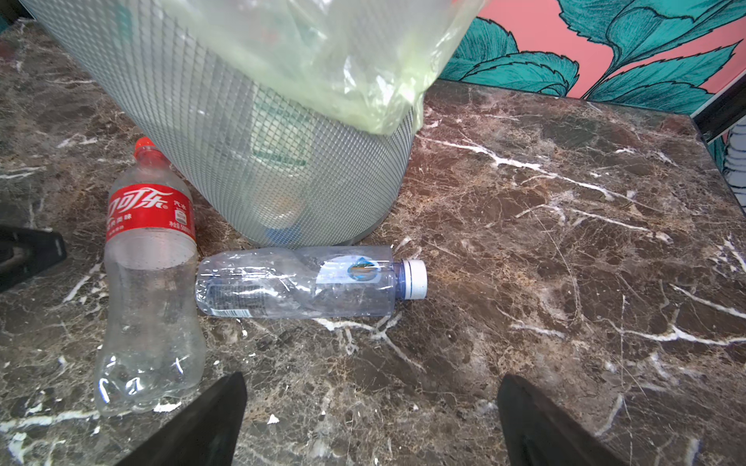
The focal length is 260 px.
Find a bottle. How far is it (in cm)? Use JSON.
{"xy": [330, 280], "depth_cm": 20.1}
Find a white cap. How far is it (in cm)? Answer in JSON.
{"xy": [415, 272], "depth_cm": 21.4}
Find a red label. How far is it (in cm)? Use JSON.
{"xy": [143, 206], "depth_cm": 21.6}
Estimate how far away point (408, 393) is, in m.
0.213
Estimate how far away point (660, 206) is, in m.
0.307
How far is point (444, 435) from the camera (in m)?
0.201
